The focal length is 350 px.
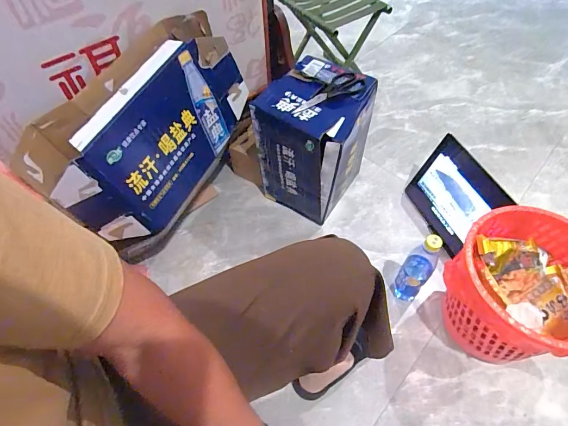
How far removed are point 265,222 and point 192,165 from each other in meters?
0.273

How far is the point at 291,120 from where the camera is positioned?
30.41 inches

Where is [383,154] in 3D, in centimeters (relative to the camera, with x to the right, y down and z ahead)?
(33.5, -19.8, 117.1)

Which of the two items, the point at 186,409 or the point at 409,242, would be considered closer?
the point at 186,409

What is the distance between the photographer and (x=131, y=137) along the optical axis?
0.697 m

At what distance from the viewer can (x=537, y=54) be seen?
5.215 feet

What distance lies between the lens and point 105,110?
27.00 inches

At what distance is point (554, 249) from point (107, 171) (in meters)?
0.896

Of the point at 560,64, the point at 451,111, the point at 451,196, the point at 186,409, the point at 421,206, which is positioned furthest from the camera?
the point at 560,64

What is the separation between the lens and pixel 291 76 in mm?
887

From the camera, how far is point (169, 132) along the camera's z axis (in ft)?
2.512

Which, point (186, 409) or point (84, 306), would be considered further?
point (186, 409)

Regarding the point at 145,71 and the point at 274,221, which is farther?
the point at 274,221

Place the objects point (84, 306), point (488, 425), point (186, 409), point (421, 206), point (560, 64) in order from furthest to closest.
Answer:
point (560, 64), point (421, 206), point (488, 425), point (186, 409), point (84, 306)

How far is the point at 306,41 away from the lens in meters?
1.427

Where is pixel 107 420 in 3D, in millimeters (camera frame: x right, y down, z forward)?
(-159, 188, 330)

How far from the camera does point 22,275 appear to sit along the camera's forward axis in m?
0.208

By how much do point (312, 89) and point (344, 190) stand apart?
0.309m

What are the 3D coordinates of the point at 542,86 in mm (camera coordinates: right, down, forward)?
(1069, -523, 1412)

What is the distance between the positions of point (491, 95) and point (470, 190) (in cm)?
74.0

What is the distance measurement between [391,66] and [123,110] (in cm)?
120.0

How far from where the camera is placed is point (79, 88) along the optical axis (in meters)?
0.701

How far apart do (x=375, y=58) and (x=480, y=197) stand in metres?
0.923
